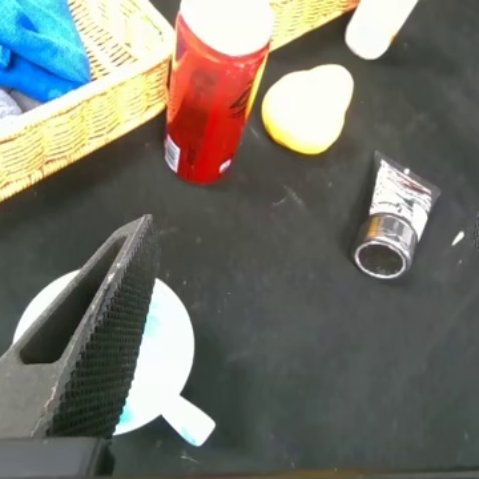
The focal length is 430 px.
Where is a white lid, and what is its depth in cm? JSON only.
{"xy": [229, 24], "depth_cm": 24.1}
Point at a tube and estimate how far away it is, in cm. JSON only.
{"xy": [406, 194], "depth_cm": 38.1}
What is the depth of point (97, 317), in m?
0.083
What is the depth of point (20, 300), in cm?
27.8
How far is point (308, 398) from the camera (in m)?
0.307
